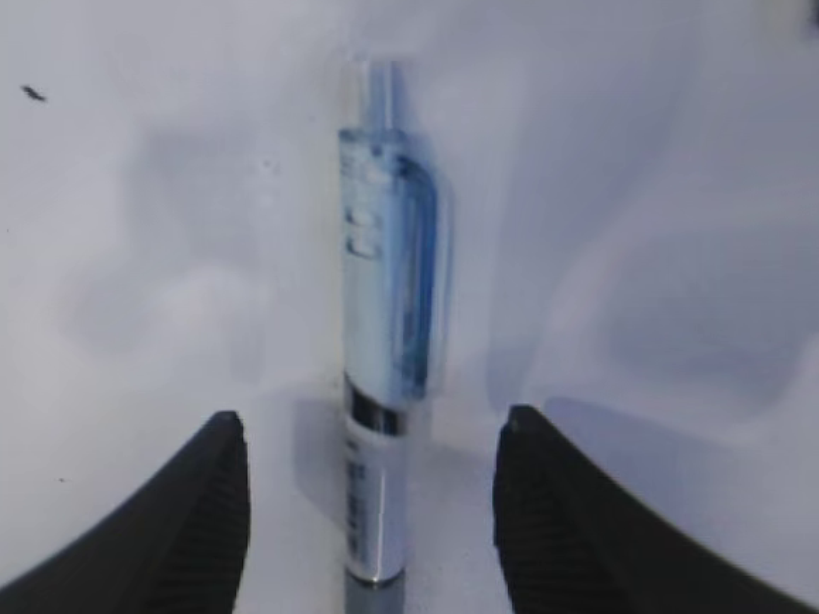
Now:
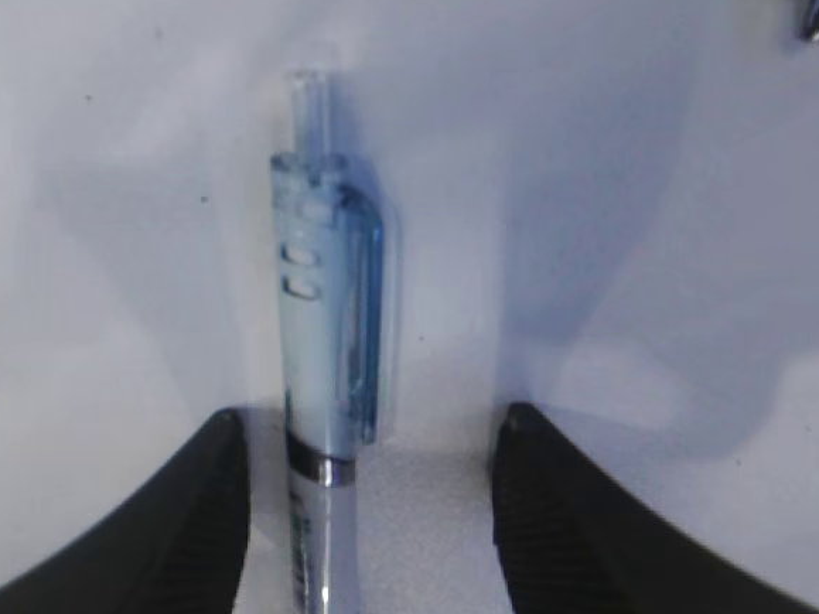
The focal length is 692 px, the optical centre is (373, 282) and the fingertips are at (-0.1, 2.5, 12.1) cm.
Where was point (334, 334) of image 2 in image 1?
[391, 292]
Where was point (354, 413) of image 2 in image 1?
[407, 371]
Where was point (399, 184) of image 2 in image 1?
[452, 160]
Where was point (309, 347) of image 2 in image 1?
[368, 304]
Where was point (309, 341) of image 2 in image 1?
[368, 299]
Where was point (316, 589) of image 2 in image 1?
[368, 534]
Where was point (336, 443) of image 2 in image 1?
[390, 395]
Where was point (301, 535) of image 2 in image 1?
[356, 482]
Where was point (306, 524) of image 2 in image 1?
[360, 470]
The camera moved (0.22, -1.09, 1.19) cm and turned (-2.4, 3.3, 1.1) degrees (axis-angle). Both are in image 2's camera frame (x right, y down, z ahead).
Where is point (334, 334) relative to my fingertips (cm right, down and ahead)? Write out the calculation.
In image 1: (391, 292)
Lens distortion: small
With the camera's turn undone = (391, 292) rotated by (2.4, -3.3, -1.1) degrees = (351, 263)
Parallax in y = 263 - 334 = -71 px
Pixels from centre = 263 - 282 = -19 px
Depth = (focal length * move down - pixels from centre * move ahead) / parallax = (692 * (-1.09) - (-19) * 1.19) / (-71) = (-754.28 - (-22.61)) / (-71) = -731.67 / (-71) = 10.3 cm
Right of the camera = (x - centre x) * depth / focal length = (334 - 373) * 10.3 / 692 = -0.6 cm
Down from the camera = (y - centre y) * depth / focal length = (334 - 282) * 10.3 / 692 = 0.8 cm
Offset = (right, down, depth) - fingertips = (-0.6, 0.8, 10.3) - (-0.1, 2.5, 12.1) = (-0.5, -1.7, -1.8) cm
Would the fingertips close on that exact spot? no
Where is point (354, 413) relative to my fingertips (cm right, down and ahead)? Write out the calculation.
In image 1: (407, 371)
Lens distortion: small
With the camera's turn undone = (407, 371) rotated by (2.4, -3.3, -1.1) degrees = (368, 341)
Parallax in y = 341 - 413 = -72 px
Pixels from centre = 341 - 282 = 59 px
Depth = (focal length * move down - pixels from centre * move ahead) / parallax = (692 * (-1.09) - 59 * 1.19) / (-72) = (-754.28 - 70.21) / (-72) = -824.49 / (-72) = 11.5 cm
Right of the camera = (x - centre x) * depth / focal length = (354 - 373) * 11.5 / 692 = -0.3 cm
Down from the camera = (y - centre y) * depth / focal length = (413 - 282) * 11.5 / 692 = 2.2 cm
Offset = (right, down, depth) - fingertips = (-0.3, 2.2, 11.5) - (-0.1, 2.5, 12.1) = (-0.2, -0.3, -0.6) cm
Would the fingertips close on that exact spot? yes
